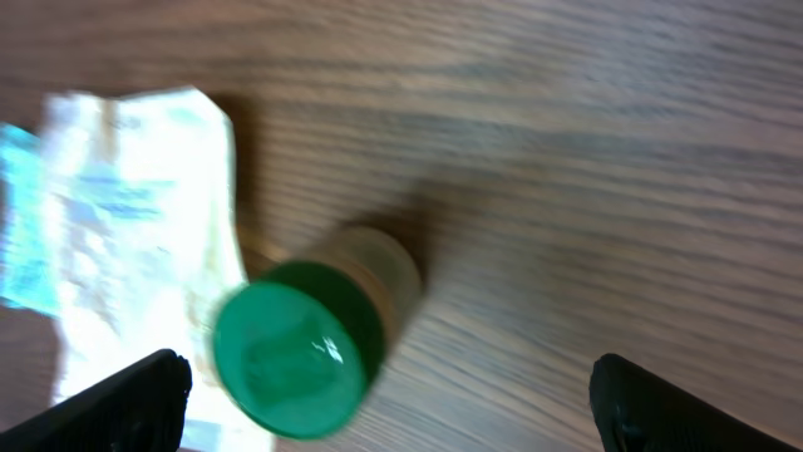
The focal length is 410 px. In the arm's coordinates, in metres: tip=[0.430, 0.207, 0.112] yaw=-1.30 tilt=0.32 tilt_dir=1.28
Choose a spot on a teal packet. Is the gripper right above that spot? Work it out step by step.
Teal packet: pixel (26, 283)
Going straight down, the gripper lands at: (462, 237)
Error right in the image ≈ -0.285 m
Error up in the image ≈ -0.052 m
Image right, in the arm's axes = (cos(yaw), sin(yaw)) = (cos(-1.30), sin(-1.30)) = (0.267, -0.964)
Image up, in the arm's axes = (-sin(yaw), cos(yaw)) = (0.964, 0.267)
Move = error right * image right + error up * image up = -0.285 * (0.267, -0.964) + (-0.052) * (0.964, 0.267) = (-0.126, 0.261) m
New position = tip + move = (0.430, 0.207) + (-0.126, 0.261) = (0.304, 0.468) m
Distance to move = sqrt((-0.126)^2 + 0.261^2) = 0.290 m
Lined up (within 0.02 m)? 0.290 >= 0.02, so no
